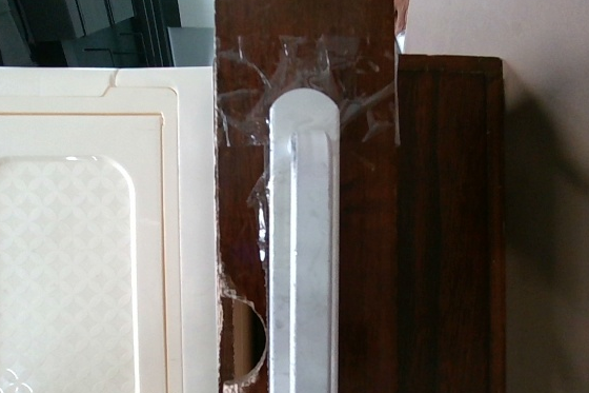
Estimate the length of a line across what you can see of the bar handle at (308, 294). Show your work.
Actual size ≈ 2.6 cm
Edges: (268, 294), (338, 294)
Apparent size = 338 − 268 = 70 px
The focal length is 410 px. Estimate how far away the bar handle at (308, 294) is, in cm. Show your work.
Depth = focal length × actual size ÷ apparent size = 410 × 2.6 ÷ 70 = 15.2 cm
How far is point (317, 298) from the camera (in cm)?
14.7
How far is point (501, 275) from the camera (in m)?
0.297
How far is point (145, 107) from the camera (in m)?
0.297
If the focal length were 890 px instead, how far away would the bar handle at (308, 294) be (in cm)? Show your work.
Depth = focal length × actual size ÷ apparent size = 890 × 2.6 ÷ 70 = 33.1 cm
